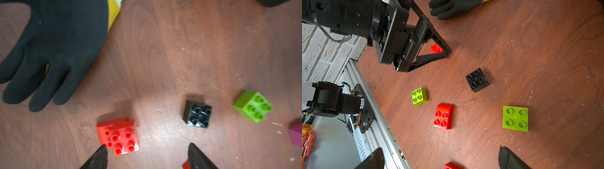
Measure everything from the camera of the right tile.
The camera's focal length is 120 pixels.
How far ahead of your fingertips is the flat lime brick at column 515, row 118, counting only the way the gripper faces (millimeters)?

Around 75 mm forward.

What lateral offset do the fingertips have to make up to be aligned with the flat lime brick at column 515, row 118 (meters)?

That's 0.105 m to the right.

